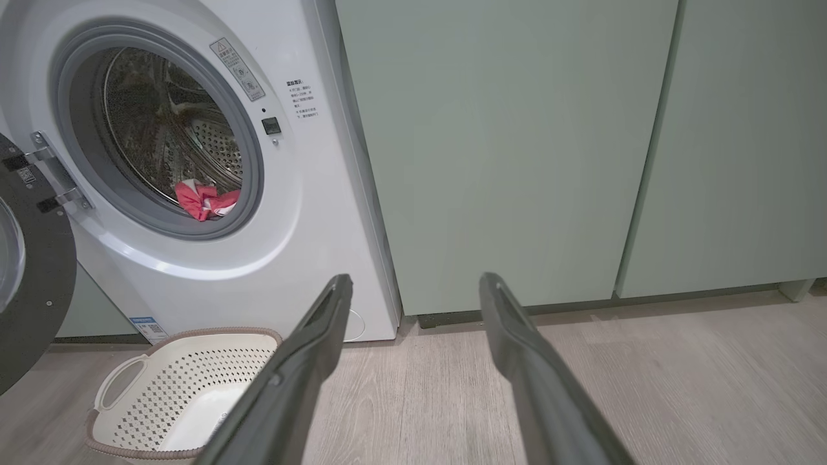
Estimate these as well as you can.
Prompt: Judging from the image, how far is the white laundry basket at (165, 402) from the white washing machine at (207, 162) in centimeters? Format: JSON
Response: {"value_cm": 50.0}

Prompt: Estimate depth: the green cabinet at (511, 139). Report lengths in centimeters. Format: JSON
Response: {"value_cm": 46.8}

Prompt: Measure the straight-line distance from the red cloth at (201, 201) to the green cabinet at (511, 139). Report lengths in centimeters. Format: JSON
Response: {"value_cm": 60.9}

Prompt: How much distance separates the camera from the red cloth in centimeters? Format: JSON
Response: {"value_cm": 63.9}

